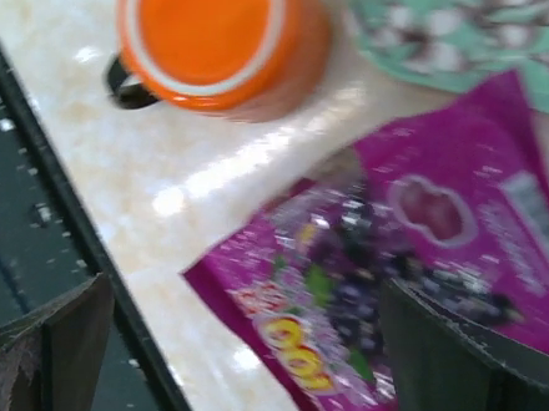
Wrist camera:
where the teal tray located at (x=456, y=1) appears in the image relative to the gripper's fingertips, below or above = above
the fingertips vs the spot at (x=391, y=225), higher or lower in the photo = lower
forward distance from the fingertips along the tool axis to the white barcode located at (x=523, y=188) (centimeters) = 6.3
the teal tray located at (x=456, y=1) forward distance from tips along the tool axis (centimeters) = 16.9
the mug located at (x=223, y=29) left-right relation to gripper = left
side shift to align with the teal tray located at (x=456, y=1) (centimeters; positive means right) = 10.7
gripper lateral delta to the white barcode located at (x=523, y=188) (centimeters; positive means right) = 11.6
